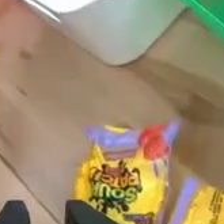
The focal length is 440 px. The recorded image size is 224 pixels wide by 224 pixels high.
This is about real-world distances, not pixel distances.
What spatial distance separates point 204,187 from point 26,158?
5.18 inches

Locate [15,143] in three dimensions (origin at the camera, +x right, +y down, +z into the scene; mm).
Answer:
(-75, 24, 337)

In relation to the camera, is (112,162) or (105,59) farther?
(105,59)

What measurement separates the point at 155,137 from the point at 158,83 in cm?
4.8

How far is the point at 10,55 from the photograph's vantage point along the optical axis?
0.382 m

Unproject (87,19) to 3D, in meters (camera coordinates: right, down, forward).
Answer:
(-0.018, -0.062, 0.307)

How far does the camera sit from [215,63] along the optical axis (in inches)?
12.01

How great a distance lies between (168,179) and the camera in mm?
280

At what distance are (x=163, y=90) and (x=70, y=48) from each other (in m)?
0.090

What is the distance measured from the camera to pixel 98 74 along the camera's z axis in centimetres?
33.6

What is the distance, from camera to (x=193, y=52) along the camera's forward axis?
1.032 ft

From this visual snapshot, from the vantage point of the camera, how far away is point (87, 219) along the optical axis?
0.092 metres

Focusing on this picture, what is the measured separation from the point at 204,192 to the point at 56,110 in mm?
128

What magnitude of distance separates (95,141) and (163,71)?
0.222 ft

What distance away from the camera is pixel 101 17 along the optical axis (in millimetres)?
307

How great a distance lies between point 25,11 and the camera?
0.398m

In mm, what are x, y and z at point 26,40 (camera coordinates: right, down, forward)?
(-74, -62, 381)

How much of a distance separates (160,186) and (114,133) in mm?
49

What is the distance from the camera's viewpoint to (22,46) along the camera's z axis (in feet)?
1.247
